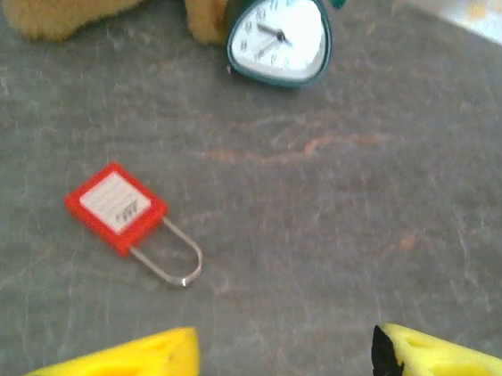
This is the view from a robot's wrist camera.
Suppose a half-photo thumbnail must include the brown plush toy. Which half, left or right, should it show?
left
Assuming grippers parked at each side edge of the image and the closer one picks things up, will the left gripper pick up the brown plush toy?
yes
